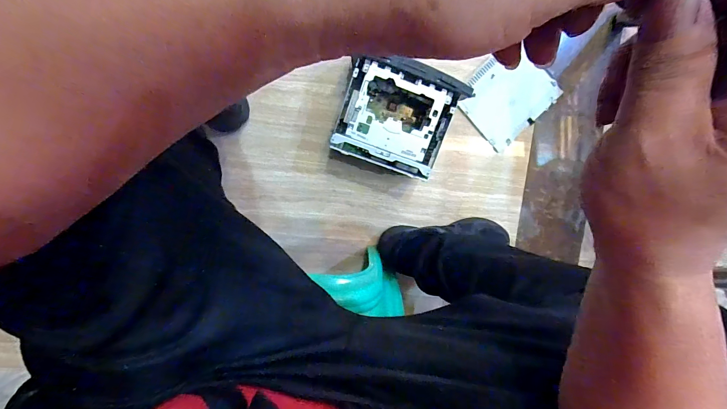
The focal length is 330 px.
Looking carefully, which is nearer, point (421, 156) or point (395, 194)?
point (421, 156)

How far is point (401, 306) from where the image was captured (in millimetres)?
541

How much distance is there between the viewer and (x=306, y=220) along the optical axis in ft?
2.194

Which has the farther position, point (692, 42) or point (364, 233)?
point (364, 233)

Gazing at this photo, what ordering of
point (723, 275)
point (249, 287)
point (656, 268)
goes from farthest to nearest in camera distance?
point (723, 275), point (249, 287), point (656, 268)

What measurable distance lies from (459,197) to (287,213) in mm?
353

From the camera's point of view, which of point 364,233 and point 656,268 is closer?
point 656,268

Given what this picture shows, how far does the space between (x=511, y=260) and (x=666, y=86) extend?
357 millimetres

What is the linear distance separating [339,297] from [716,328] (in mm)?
389

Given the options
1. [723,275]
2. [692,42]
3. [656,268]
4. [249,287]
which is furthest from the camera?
[723,275]

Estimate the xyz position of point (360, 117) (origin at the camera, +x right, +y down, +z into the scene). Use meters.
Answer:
(-0.005, -0.143, 0.545)

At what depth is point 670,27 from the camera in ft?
0.379

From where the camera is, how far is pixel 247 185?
63.9 centimetres

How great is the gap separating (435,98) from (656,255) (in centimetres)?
44.7

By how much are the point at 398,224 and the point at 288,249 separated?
0.750ft

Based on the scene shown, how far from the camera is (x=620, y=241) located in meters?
0.148

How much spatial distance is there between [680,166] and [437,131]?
473 millimetres

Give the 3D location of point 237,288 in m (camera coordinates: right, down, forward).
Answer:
(-0.109, 0.072, 0.288)

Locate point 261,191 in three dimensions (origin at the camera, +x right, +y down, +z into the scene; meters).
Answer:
(-0.199, -0.025, 0.647)

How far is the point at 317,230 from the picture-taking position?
2.206ft

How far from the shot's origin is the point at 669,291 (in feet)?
0.484

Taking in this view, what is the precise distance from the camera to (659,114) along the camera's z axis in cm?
12.0

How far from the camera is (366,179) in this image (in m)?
0.665
